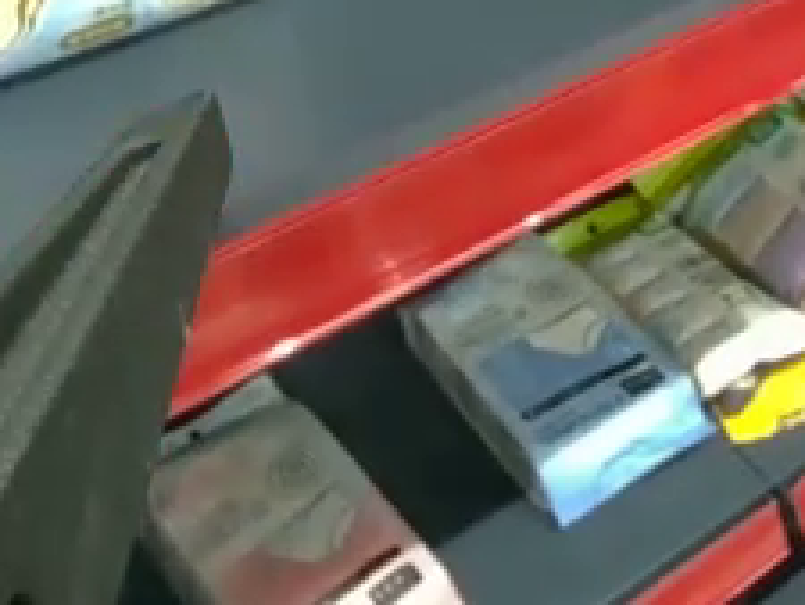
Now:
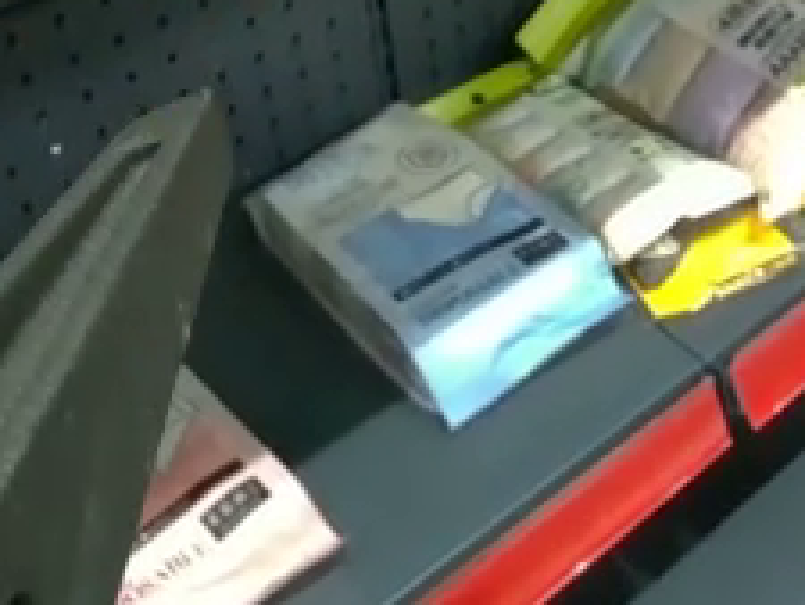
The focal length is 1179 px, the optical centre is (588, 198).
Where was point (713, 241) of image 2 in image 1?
[785, 378]
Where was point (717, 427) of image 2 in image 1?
[778, 539]
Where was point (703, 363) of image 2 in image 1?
[770, 485]
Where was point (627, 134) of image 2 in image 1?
[719, 280]
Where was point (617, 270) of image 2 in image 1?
[704, 402]
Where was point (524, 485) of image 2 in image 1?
[618, 580]
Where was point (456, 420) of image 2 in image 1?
[565, 521]
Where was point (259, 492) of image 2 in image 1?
[414, 575]
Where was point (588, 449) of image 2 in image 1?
[672, 554]
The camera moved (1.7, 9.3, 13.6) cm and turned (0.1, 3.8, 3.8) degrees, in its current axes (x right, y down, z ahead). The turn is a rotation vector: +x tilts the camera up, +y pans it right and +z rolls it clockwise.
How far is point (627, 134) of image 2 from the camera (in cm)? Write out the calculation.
Same point in image 1: (719, 280)
Lens distortion: small
With the camera's turn undone = (719, 280) rotated by (-0.1, -3.8, -3.8) degrees = (646, 275)
Disparity in y = 275 - 134 = 141 px
Pixels from centre = 275 - 198 = 77 px
Depth = (focal length × move down - pixels from centre × move ahead) / disparity = (1179 × 9.3 - 77 × 13.6) / 141 = (10964.7 - 1047.2) / 141 = 9917.5 / 141 = 70.3 cm
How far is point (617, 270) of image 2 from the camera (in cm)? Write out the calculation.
Same point in image 1: (704, 402)
Lens distortion: small
With the camera's turn undone = (704, 402) rotated by (-0.1, -3.8, -3.8) degrees = (639, 398)
Disparity in y = 398 - 270 = 128 px
Pixels from centre = 398 - 198 = 200 px
Depth = (focal length × move down - pixels from centre × move ahead) / disparity = (1179 × 9.3 - 200 × 13.6) / 128 = (10964.7 - 2720) / 128 = 8244.7 / 128 = 64.4 cm
